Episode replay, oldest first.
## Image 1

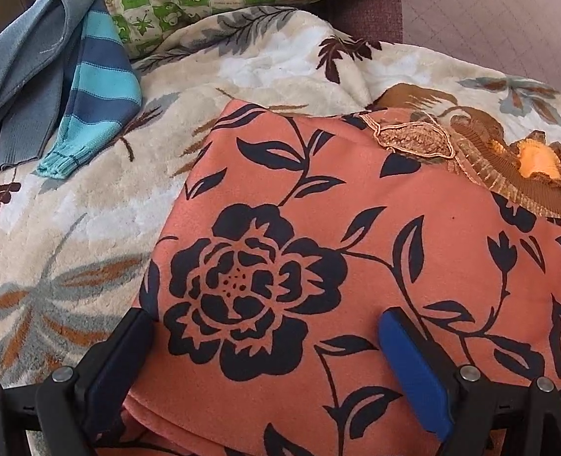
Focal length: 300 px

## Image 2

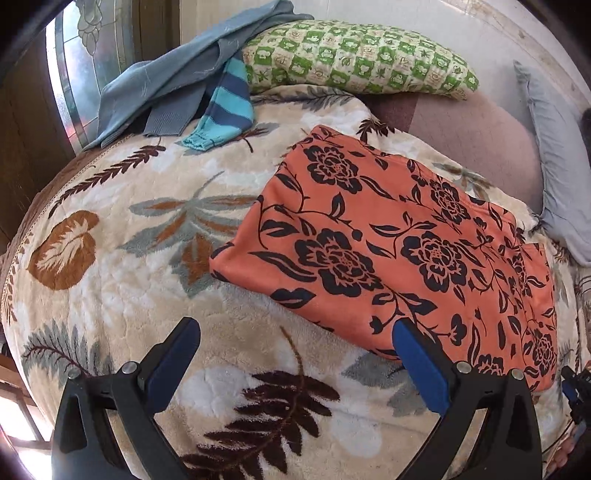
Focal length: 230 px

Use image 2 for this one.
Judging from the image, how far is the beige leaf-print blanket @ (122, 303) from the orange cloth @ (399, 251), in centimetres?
roughly 25.7 cm

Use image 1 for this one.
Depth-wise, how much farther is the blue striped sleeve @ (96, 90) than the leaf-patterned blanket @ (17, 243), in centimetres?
Around 9.2 cm, I think.

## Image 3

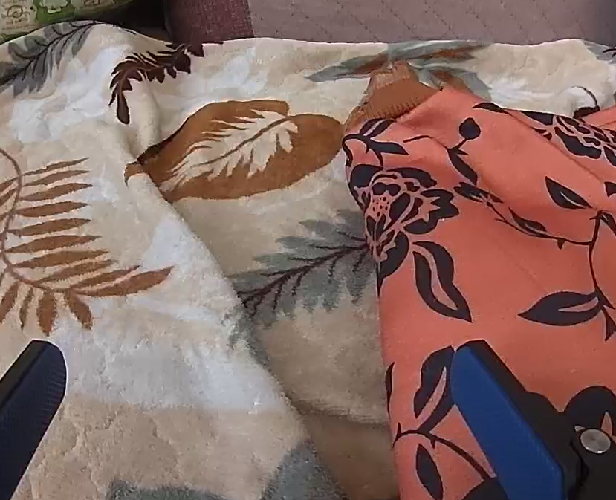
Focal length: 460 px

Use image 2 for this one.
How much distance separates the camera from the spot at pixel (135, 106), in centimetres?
It's about 27.3 cm away.

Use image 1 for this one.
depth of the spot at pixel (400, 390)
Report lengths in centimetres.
About 9.3 cm.

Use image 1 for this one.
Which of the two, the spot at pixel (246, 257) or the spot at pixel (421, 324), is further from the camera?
The spot at pixel (246, 257), I'd say.

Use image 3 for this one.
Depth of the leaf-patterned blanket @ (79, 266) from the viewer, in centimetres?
It's 23.1 cm away.

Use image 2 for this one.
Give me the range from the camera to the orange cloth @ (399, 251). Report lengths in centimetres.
It's 19.8 cm away.

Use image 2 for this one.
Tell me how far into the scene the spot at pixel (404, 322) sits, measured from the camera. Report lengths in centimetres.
Its depth is about 9.8 cm.

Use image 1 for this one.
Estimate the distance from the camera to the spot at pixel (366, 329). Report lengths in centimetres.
The camera is 11.0 cm from the spot at pixel (366, 329).

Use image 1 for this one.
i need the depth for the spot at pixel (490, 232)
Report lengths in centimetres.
Roughly 12.0 cm from the viewpoint.

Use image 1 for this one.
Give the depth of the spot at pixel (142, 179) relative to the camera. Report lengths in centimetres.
I'd say 19.4 cm.

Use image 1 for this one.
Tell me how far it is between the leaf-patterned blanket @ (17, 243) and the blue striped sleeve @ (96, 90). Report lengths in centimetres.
Just about 18.8 cm.

